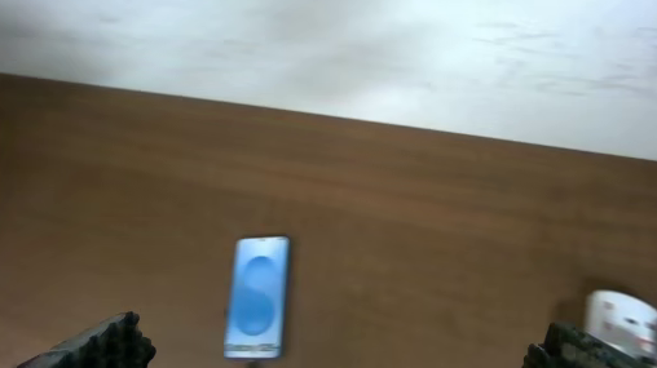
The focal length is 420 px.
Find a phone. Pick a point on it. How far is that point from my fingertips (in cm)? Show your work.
Where the fingertips would meet: at (343, 339), depth ≈ 9.5 cm
Phone: at (263, 252), depth ≈ 57.0 cm
Forward = object depth - fingertip depth = 57.0 - 9.5 = 47.5 cm
Right of the fingertips ≈ -11.0 cm
Down from the fingertips ≈ 5.6 cm
Distance = sqrt(forward^2 + right^2 + down^2) = sqrt(47.5^2 + (-11.0)^2 + 5.6^2) = 49.1 cm
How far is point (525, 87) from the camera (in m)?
0.488
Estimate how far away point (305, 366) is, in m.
0.504
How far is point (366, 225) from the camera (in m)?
0.572
